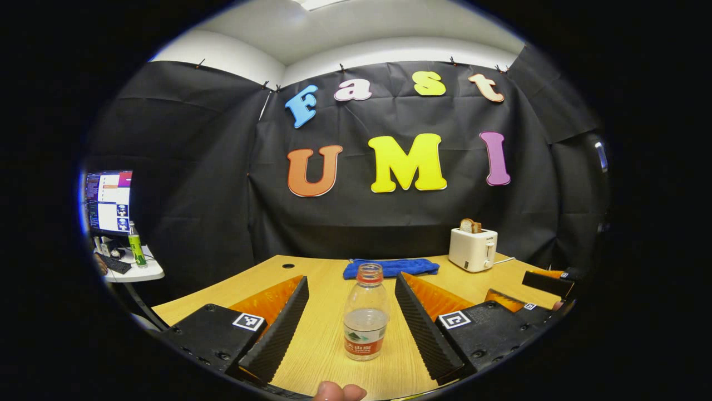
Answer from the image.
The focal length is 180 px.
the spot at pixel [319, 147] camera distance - 83.4 cm
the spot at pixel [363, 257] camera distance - 73.7 cm
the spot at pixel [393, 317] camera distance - 30.8 cm
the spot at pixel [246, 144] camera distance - 86.2 cm
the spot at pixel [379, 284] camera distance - 17.6 cm
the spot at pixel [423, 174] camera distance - 71.8 cm
